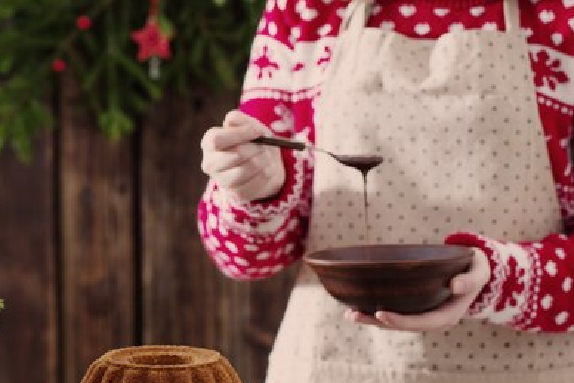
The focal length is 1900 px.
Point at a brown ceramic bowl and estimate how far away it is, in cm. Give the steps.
Pixel: (389, 275)
Edge pixels: (317, 277), (469, 265)
Span in pixels = √((469 − 317)² + (277 − 265)²) = 152 px
Actual span ≈ 15.6 cm
Distance = focal length × actual span ÷ span in pixels = 1900 × 15.6 ÷ 152 = 195.0 cm
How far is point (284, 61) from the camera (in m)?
2.30
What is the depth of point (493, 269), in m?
2.06
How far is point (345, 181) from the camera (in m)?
2.29
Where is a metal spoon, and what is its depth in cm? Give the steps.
Pixel: (339, 157)
Edge pixels: (253, 139), (380, 163)
Span in pixels = √((380 − 253)² + (163 − 139)²) = 129 px
Actual span ≈ 14.3 cm
Distance = focal length × actual span ÷ span in pixels = 1900 × 14.3 ÷ 129 = 210.6 cm
